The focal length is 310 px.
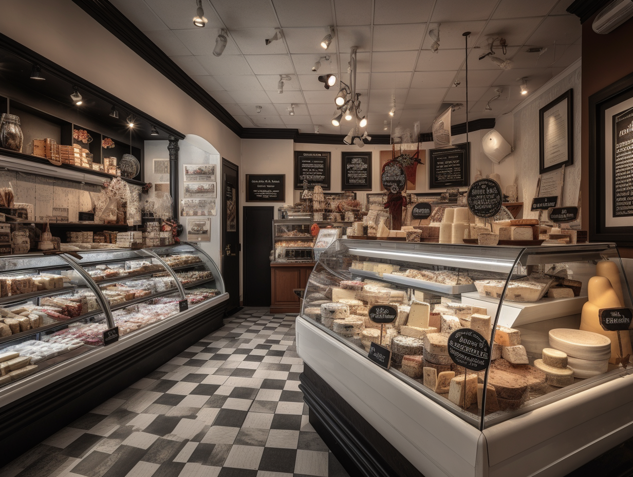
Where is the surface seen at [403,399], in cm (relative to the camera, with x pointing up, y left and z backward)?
(-74, -40, -145)

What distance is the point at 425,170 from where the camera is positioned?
705 centimetres

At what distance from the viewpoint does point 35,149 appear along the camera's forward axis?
10.7 ft

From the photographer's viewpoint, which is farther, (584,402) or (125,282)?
(125,282)

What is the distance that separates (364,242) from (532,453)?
5.43 ft

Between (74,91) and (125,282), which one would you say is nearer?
(74,91)

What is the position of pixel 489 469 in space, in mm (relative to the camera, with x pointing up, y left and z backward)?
(-812, -610, -1102)

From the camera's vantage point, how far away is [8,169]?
10.3ft

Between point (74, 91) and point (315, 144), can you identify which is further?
point (315, 144)

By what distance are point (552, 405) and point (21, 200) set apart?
15.4 feet

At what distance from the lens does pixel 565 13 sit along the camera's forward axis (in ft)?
10.5

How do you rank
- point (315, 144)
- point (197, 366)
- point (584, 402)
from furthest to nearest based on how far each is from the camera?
point (315, 144) > point (197, 366) > point (584, 402)

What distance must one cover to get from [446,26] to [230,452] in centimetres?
453

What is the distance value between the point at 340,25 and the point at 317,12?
0.33 metres

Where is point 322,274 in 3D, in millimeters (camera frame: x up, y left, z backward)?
(-325, -53, -2812)

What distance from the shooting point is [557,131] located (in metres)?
4.41

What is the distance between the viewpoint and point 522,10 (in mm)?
3176

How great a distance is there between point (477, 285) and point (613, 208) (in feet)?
6.37

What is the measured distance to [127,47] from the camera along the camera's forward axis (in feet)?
11.3

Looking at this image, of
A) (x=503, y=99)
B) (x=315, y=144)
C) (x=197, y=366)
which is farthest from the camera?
(x=315, y=144)

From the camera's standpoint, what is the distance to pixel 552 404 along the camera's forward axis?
1279 mm

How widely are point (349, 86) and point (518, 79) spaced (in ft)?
8.11

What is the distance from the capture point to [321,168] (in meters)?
7.22
